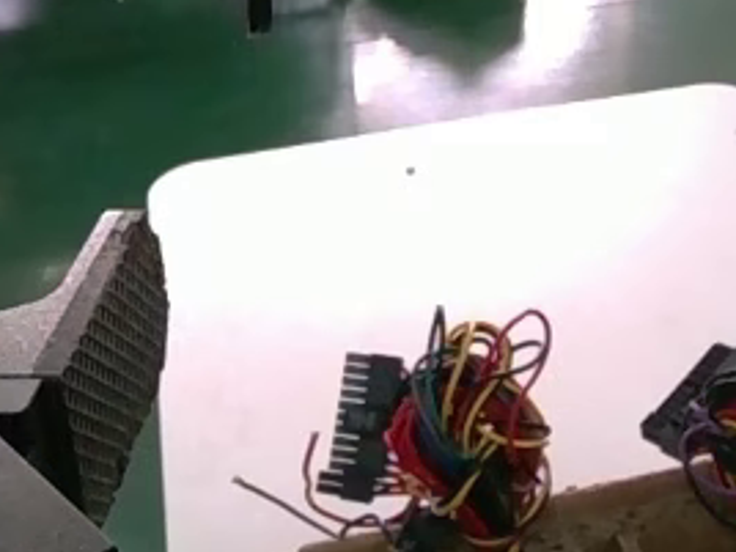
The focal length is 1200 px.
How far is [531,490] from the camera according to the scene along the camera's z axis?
0.370 m

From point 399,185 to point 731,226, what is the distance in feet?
0.910

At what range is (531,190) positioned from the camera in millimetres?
997

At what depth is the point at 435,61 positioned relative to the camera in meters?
2.661

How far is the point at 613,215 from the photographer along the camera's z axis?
3.145ft

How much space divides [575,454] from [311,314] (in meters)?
0.234

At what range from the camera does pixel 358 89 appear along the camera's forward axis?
2578 millimetres

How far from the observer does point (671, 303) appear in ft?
2.857

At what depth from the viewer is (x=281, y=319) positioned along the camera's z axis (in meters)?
0.895

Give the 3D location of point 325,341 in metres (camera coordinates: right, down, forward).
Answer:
(-0.029, 0.046, 0.869)

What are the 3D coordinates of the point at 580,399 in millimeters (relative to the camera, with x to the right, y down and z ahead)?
(143, 82, 802)

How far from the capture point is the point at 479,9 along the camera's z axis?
9.320 feet

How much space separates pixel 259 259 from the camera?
0.954 m

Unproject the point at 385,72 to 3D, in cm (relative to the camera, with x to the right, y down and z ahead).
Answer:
(4.3, -45.1, 262.9)

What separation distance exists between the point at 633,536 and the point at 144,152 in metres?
2.130
